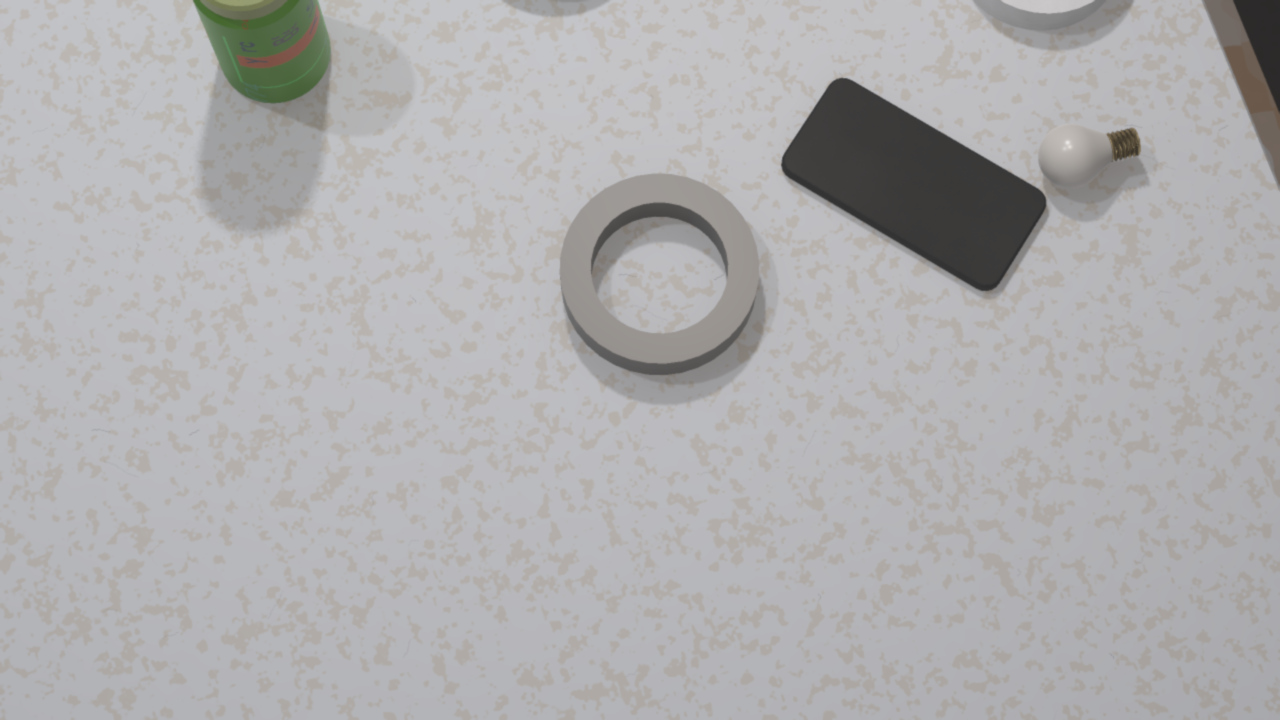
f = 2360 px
From this vantage point, how far off is the bulb @ (1083, 153)? In feet, please.
4.3 feet
depth of the phone @ (914, 184)
In feet, please.
4.4 feet
What's the distance from my viewpoint to the surface at (253, 21)? In feet, please.
4.1 feet
Depth to the surface at (554, 578), please. In feet, please.
4.2 feet
What's the depth of the surface at (216, 30) in this frame? In feet, please.
4.1 feet
how far is the bulb @ (1083, 153) from the surface at (297, 228) in real life
In feet, please.
1.4 feet
